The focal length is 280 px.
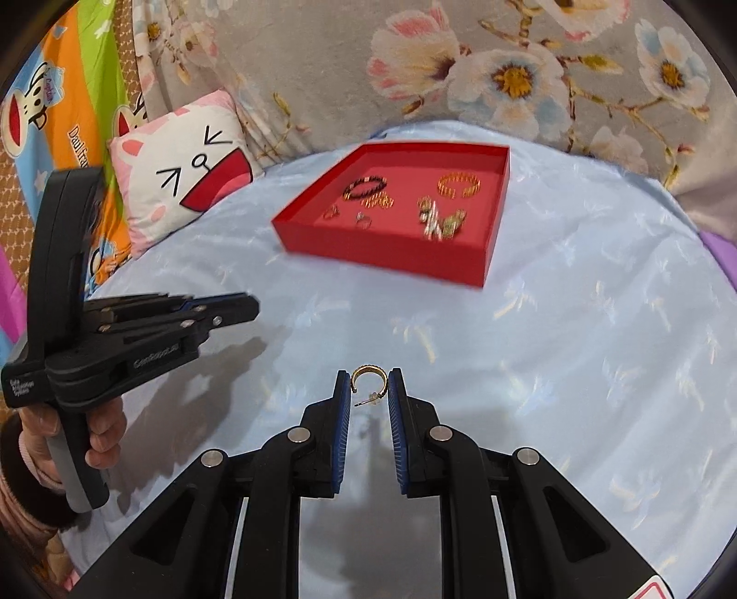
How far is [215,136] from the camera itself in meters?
0.49

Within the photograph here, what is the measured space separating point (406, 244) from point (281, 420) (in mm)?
174

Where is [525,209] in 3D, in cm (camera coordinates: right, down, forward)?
(19.7, -12.7, 30.9)

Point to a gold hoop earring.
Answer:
[366, 383]

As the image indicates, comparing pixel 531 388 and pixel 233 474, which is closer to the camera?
pixel 233 474

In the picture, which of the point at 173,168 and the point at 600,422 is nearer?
the point at 600,422

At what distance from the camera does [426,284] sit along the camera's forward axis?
0.841ft

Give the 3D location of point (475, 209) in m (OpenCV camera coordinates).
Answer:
(0.127, -0.121, 0.314)

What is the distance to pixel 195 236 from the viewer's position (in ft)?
1.51

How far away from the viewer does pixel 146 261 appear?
45.4 cm

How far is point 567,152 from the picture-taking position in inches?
14.50

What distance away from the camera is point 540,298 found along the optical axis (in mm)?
219

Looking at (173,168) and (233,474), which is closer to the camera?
(233,474)

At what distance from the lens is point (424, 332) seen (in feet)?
0.72

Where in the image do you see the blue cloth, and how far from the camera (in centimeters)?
(576,369), 16.5 centimeters

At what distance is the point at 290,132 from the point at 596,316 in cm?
67.8

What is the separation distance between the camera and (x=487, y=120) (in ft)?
1.29

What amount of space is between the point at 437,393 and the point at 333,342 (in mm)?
93

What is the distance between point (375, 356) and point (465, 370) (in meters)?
0.07
